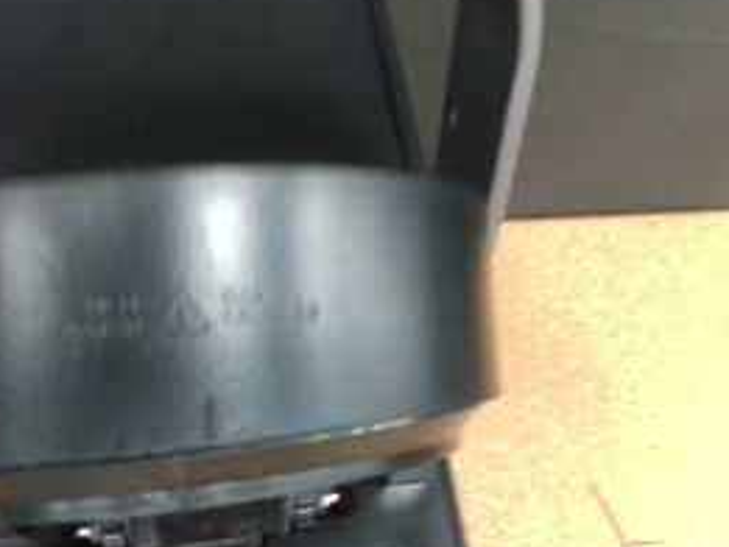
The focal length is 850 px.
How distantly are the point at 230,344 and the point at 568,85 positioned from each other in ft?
1.344

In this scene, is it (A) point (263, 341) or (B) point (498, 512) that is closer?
(A) point (263, 341)

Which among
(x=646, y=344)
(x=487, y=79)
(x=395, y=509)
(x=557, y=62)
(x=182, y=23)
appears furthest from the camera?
(x=646, y=344)

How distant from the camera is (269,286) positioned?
105 mm

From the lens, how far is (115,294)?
101 mm

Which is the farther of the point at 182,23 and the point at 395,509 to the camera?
the point at 182,23

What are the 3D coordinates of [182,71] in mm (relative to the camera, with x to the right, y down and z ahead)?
(-47, -53, 226)

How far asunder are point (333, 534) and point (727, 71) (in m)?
0.378

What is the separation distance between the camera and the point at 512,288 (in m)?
0.572

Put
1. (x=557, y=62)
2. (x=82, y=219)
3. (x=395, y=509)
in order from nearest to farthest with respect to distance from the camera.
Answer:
1. (x=82, y=219)
2. (x=395, y=509)
3. (x=557, y=62)

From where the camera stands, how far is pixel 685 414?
536mm

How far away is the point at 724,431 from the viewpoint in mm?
533

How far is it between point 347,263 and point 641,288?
1.677 ft

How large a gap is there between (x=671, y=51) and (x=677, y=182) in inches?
5.92

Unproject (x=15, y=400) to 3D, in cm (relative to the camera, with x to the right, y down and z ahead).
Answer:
(-4.1, 1.5, 10.2)

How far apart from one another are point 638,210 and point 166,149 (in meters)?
0.469

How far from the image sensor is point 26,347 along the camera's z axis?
10.1 cm

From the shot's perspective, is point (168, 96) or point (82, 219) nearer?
point (82, 219)

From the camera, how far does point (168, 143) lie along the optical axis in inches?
8.40

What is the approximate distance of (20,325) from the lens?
0.333 ft

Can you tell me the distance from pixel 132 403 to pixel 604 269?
525mm

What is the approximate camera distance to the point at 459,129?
17.2 centimetres

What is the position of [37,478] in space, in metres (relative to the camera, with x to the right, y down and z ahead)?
(-0.039, 0.025, 0.104)
